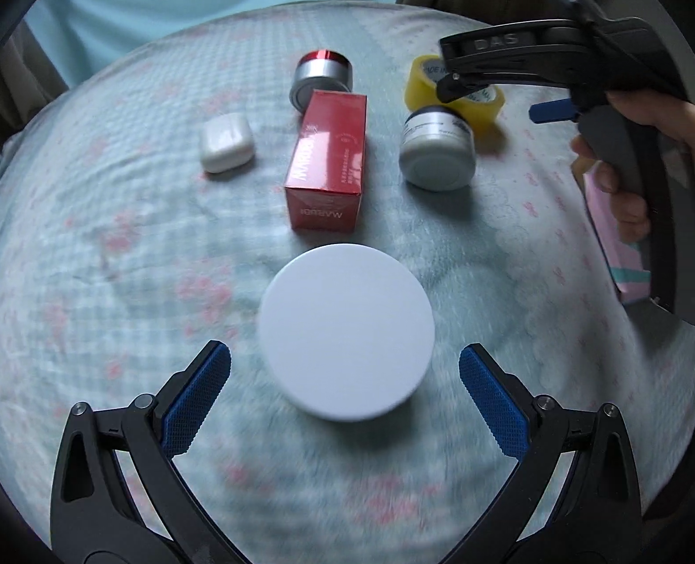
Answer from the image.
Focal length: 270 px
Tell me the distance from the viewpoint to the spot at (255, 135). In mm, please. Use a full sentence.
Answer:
The distance from the camera to the spot at (255, 135) is 191 millimeters.
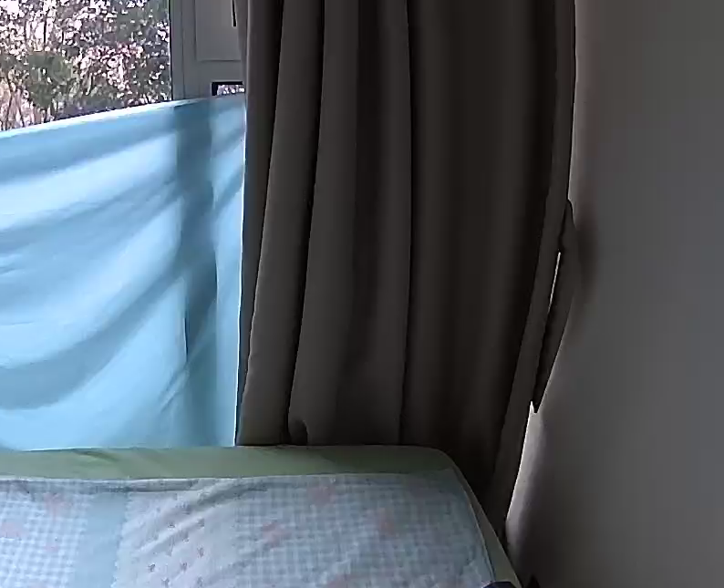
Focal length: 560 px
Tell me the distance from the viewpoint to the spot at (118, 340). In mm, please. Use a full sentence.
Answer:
The distance from the camera to the spot at (118, 340) is 1100 millimeters.
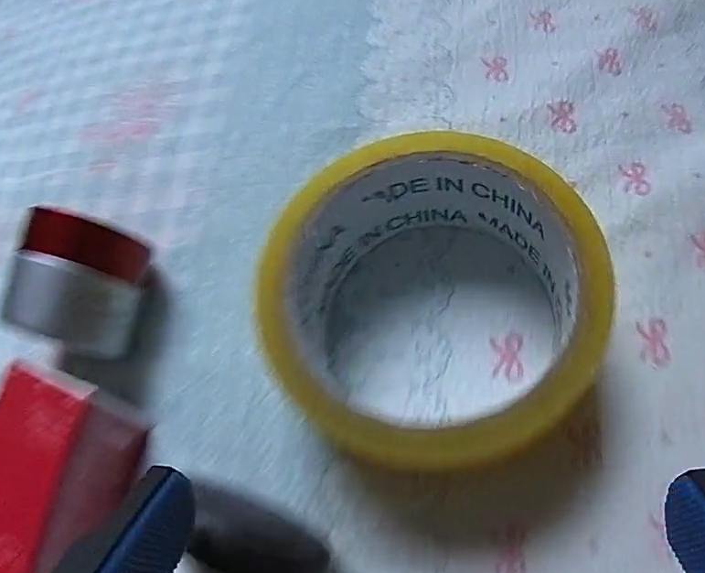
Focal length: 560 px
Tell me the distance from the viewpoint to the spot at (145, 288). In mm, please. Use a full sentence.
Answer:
The distance from the camera to the spot at (145, 288) is 211 millimeters.
